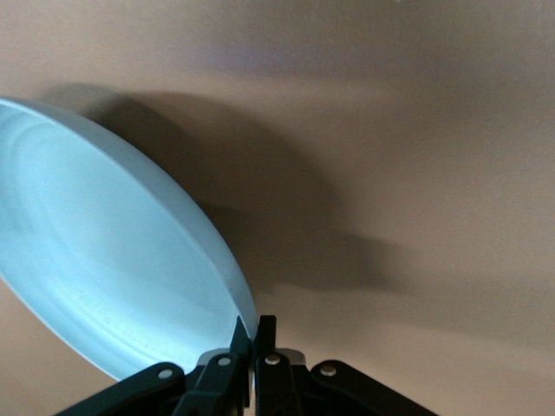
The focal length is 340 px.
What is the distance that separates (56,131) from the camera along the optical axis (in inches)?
6.00

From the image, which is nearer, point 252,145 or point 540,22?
point 540,22

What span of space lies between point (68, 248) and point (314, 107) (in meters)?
0.17

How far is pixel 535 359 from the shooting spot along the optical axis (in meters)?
0.15

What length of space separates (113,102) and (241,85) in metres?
0.07

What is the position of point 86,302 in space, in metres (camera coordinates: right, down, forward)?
(-0.127, 0.061, 0.219)

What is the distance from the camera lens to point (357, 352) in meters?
0.20

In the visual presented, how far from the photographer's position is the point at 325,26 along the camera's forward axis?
0.382 feet

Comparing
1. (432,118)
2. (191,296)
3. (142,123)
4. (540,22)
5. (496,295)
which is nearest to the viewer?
(540,22)

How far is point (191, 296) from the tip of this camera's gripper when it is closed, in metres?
0.05

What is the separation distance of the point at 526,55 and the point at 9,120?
20.4 cm

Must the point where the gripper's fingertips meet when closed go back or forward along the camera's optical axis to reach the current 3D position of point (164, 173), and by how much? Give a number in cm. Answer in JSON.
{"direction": "back", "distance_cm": 3.7}

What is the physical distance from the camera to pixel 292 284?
7.35 inches

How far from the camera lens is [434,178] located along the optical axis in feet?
0.42

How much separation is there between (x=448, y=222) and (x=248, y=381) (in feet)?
0.33

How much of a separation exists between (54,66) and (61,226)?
89 millimetres

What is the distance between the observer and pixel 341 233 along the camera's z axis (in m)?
0.16

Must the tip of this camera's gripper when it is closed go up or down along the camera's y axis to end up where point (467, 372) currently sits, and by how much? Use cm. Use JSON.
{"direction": "down", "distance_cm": 2.6}

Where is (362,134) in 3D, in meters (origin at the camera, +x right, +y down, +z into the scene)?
(0.033, -0.029, 0.131)

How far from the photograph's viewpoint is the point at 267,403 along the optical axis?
0.288 ft

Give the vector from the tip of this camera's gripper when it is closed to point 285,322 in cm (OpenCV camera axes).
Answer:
(1.4, 1.0, 4.1)

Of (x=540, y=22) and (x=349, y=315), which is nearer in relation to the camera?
(x=540, y=22)

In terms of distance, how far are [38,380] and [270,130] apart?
510 millimetres

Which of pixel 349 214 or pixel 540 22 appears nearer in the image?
pixel 540 22

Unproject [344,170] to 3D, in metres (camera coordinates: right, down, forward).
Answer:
(0.027, -0.016, 0.142)

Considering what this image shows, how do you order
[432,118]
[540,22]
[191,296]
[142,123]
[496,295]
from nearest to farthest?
1. [540,22]
2. [432,118]
3. [496,295]
4. [142,123]
5. [191,296]

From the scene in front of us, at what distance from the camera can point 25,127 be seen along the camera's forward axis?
6.06 inches
